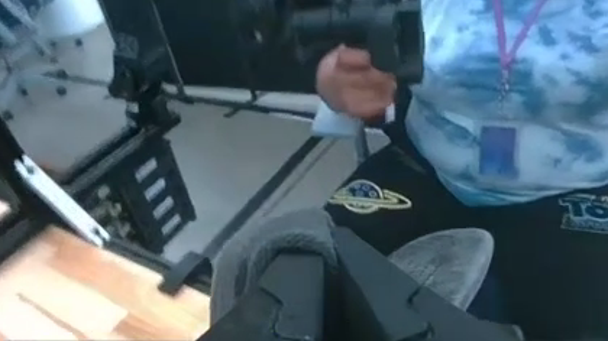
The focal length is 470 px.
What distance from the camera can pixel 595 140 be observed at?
29.22 inches

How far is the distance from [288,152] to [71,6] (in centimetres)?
267.8

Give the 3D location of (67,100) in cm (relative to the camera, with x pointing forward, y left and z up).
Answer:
(314.1, 162.9, 48.2)

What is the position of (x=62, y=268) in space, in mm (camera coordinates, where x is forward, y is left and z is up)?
(566, 299, -121)

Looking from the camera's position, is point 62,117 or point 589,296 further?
point 62,117

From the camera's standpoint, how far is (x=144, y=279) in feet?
1.739

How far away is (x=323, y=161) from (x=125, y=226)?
137.3 centimetres

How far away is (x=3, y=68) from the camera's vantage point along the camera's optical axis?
10.783ft

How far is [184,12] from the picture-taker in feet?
8.222

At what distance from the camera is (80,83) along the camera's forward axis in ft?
10.952

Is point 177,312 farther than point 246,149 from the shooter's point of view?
No

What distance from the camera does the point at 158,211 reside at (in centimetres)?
78.8

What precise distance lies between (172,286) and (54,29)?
13.609ft

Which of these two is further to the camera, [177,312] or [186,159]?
[186,159]

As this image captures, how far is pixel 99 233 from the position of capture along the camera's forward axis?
0.596 m

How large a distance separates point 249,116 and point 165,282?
205.2cm

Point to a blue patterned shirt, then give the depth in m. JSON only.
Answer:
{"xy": [542, 35], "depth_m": 0.697}

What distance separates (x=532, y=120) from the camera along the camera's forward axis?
742 mm
